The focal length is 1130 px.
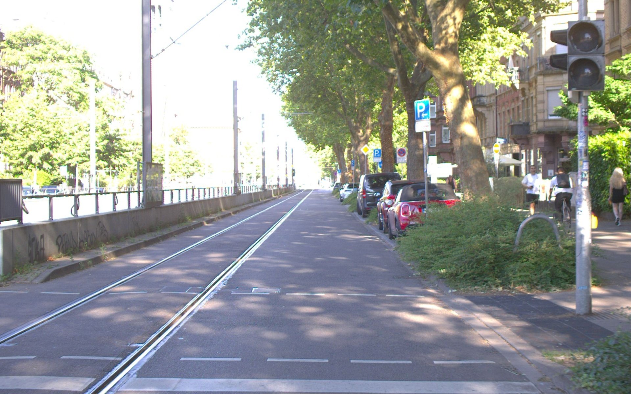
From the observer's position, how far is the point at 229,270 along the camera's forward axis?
18.4 metres

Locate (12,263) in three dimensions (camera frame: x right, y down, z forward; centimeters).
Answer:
(-437, 103, 1637)

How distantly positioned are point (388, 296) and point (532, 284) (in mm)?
1996

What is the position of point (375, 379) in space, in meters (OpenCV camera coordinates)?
(0.44, 1.31, 7.96)

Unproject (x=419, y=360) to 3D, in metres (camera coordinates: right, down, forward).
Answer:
(0.84, 1.31, 8.85)

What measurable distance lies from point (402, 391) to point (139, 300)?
6229 millimetres

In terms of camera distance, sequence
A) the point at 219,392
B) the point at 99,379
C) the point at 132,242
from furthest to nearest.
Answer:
1. the point at 132,242
2. the point at 99,379
3. the point at 219,392

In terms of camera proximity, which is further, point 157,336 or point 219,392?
point 157,336

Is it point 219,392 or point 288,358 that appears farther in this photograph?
point 288,358

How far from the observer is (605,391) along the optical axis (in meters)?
7.06

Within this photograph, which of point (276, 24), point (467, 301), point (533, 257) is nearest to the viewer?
point (467, 301)

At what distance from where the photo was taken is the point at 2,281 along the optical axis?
15520 millimetres

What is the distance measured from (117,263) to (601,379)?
13.5 meters

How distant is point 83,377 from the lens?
26.0 ft

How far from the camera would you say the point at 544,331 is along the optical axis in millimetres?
10553

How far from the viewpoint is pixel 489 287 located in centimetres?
1494

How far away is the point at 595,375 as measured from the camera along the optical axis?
7.40 m

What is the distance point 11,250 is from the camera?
16269 mm

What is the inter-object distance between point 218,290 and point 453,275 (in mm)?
3349

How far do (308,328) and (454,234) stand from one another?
6.94 metres

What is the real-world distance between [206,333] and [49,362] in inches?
92.2

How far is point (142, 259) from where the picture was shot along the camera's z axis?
69.1 ft

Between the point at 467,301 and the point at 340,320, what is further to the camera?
the point at 467,301
